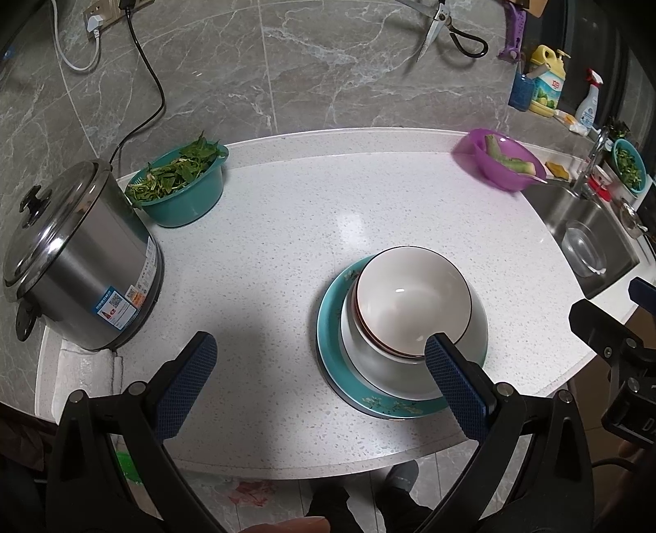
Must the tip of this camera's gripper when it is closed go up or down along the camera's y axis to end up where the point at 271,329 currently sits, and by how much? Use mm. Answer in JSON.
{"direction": "down", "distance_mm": 55}

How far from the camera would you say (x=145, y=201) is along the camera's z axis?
406 mm

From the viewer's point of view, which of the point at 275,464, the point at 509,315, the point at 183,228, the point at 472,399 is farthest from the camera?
the point at 183,228

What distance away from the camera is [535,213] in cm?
44.3

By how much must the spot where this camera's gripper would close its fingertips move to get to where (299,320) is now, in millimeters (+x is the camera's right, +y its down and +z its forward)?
(-29, 42, 234)

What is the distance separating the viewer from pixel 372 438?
279mm

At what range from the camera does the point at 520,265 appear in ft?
1.269

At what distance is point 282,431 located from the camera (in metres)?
0.289

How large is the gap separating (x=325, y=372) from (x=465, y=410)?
268mm

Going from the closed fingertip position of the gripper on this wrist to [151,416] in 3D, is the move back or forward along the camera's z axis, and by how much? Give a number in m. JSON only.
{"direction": "back", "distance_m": 0.073}

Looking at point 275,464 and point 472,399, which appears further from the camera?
point 275,464

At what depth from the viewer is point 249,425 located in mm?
293

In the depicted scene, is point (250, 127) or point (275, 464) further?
point (250, 127)

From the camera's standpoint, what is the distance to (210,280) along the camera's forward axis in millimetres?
398

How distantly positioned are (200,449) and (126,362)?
0.198 m

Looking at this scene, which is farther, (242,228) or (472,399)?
(242,228)

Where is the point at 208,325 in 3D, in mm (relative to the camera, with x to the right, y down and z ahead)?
(-171, 90, 362)

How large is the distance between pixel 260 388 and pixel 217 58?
56.0 cm

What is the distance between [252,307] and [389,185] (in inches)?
13.53

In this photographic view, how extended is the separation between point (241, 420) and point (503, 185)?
2.355ft

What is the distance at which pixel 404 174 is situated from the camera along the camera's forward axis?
499mm

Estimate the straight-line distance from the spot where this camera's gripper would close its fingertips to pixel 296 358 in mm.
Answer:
230

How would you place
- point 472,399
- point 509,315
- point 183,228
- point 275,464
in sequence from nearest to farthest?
1. point 472,399
2. point 275,464
3. point 509,315
4. point 183,228

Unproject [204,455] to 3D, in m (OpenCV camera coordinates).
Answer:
(-0.165, 0.268, 0.263)

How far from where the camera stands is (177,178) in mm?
441

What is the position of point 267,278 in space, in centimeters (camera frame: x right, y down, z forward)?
(-8.3, 1.8, 39.7)

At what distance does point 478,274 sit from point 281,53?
0.539 meters
